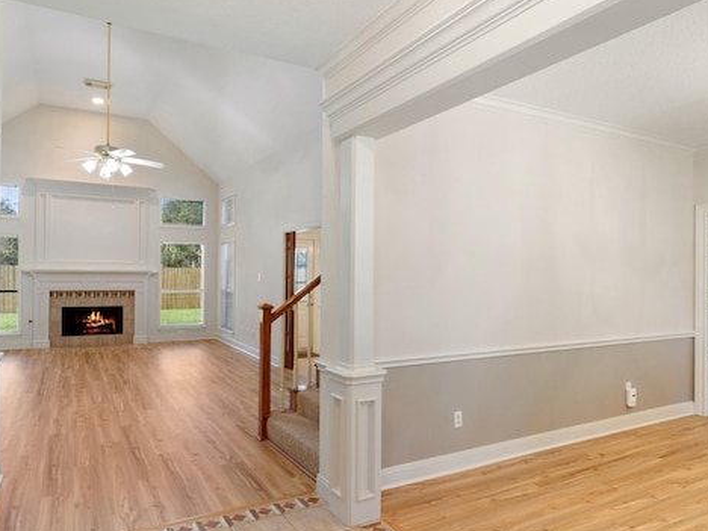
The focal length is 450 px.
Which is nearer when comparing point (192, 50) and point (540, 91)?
point (540, 91)

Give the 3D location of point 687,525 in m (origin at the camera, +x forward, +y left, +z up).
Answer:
(2.73, -1.86, -1.47)

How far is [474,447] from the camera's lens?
3.35m

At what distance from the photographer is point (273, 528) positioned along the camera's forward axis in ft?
7.84

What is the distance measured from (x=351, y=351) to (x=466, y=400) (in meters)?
1.24

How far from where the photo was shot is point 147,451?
3320 millimetres

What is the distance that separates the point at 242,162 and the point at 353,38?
548cm

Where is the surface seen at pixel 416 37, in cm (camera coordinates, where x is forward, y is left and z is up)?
(205, -26, 99)

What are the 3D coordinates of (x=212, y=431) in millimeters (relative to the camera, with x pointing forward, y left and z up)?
(3808, 1244, -1458)

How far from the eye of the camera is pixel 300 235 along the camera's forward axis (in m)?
6.99

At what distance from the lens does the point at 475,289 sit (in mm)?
3415

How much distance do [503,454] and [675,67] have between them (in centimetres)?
283

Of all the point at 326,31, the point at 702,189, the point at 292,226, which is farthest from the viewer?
the point at 292,226

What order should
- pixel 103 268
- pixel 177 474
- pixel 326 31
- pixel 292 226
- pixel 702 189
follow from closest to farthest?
pixel 326 31
pixel 177 474
pixel 702 189
pixel 292 226
pixel 103 268

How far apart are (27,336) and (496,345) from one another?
25.3 ft

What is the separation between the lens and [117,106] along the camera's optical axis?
24.8ft

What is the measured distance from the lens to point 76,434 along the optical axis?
11.7ft

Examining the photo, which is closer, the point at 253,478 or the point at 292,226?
the point at 253,478

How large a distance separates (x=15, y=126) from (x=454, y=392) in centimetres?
822

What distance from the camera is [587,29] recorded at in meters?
1.54

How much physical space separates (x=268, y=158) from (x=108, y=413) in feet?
13.9

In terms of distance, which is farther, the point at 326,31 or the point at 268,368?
the point at 268,368

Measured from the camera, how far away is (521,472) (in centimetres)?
330
